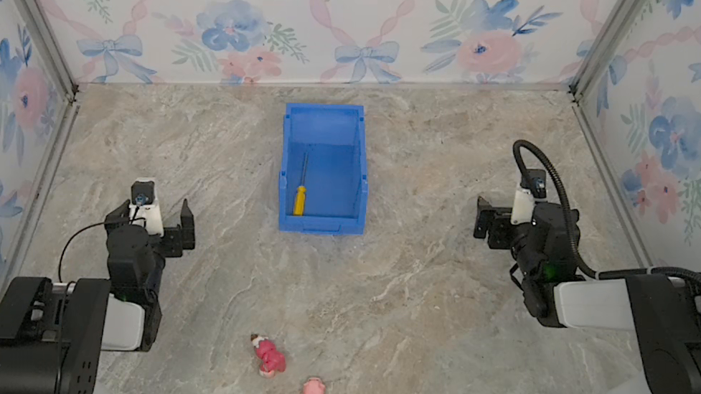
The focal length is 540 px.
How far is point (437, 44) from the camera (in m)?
1.178
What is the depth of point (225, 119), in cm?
116.7
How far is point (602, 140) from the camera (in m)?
1.182
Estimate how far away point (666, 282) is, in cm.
50.9
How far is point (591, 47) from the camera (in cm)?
117.0
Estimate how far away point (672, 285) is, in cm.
53.3
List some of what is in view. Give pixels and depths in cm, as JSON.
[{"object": "small pink toy", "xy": [314, 392], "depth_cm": 80.5}, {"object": "pink red toy figure", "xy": [271, 361], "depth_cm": 81.9}]
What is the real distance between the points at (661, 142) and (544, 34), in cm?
31.2
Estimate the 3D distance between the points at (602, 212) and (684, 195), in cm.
13.5
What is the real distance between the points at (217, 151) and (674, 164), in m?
0.859
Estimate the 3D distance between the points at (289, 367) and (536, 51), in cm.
84.8
